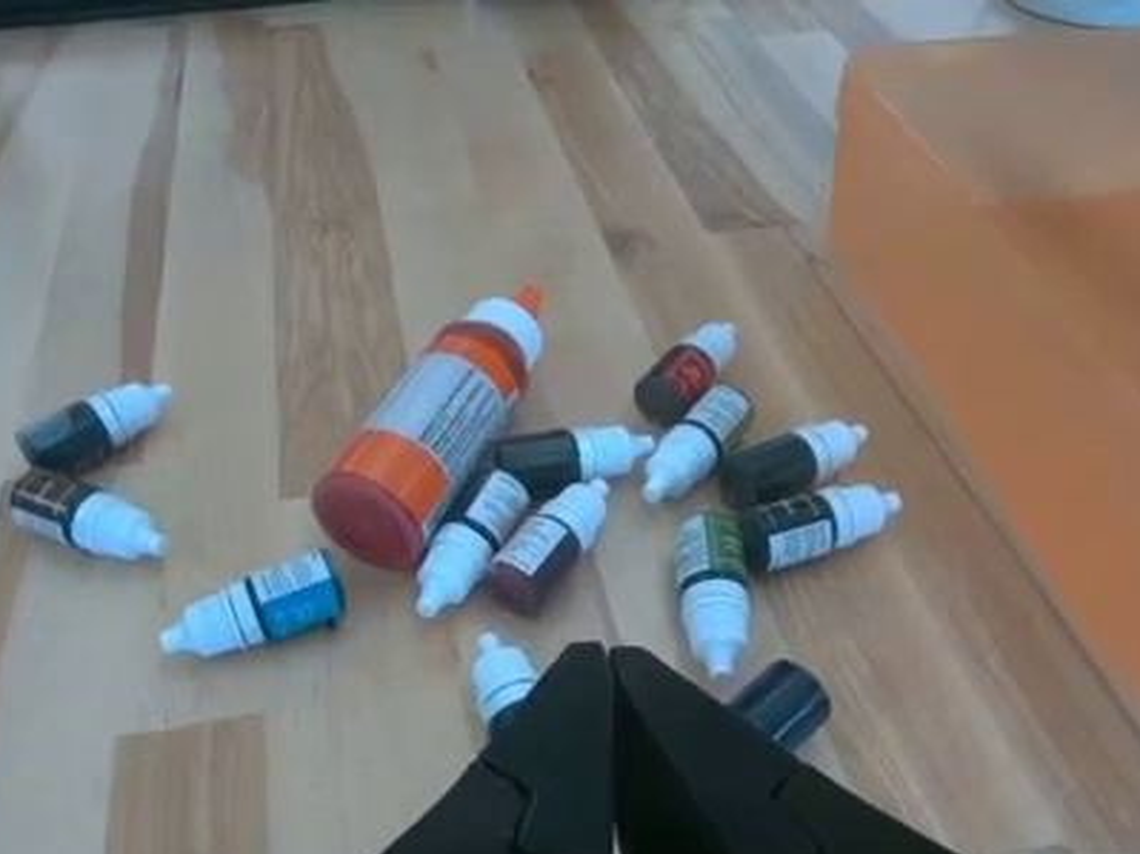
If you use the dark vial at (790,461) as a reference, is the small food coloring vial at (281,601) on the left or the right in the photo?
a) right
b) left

b)

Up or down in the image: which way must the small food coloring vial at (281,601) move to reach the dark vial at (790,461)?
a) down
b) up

b)

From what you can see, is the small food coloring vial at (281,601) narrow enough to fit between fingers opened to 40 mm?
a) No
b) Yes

b)

